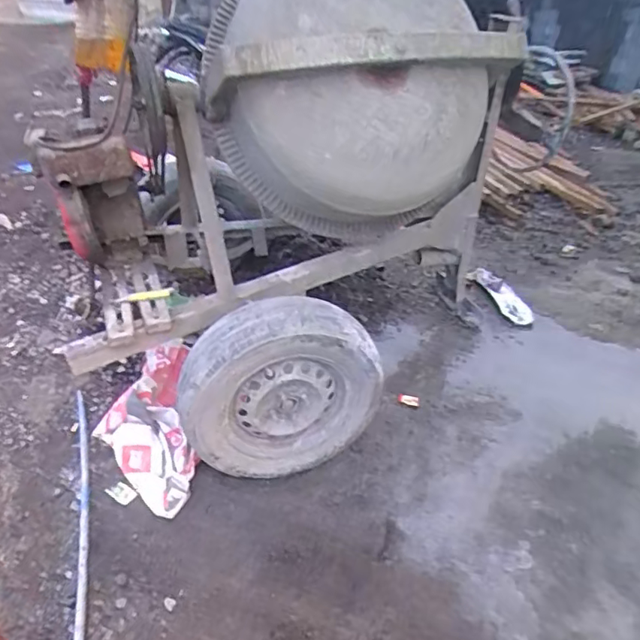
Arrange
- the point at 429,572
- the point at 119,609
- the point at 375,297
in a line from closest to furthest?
the point at 119,609
the point at 429,572
the point at 375,297

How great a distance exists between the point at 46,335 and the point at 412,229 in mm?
1463

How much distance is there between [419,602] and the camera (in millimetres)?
1365

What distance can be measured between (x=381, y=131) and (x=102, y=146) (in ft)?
2.461

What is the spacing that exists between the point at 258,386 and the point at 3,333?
1.251 m

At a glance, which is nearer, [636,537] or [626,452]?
[636,537]

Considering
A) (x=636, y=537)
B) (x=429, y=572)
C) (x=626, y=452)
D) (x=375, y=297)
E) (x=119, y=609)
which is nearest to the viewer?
(x=119, y=609)

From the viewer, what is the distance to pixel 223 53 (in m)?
1.341

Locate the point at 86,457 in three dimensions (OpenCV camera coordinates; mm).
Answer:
(-707, 417, 1645)

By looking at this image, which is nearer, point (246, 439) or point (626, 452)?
point (246, 439)

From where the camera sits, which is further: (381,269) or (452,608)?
(381,269)

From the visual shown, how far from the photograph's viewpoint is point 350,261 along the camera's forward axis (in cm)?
189.8

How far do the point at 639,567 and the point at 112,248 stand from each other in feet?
5.869

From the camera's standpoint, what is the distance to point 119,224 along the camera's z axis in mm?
1656

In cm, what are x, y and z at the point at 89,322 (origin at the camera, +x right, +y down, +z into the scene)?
(-89.5, 1.0, 211.6)

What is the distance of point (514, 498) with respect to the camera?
65.22 inches

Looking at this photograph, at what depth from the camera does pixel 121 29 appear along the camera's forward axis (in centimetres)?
138.4

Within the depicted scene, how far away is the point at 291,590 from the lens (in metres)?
1.359

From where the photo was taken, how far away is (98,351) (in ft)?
4.780

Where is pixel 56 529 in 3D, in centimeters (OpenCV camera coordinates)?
(-70.5, 56.0, 145.8)

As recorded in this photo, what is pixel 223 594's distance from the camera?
134.2 centimetres

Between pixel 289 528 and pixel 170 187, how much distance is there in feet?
4.091

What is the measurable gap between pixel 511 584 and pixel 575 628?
169 millimetres
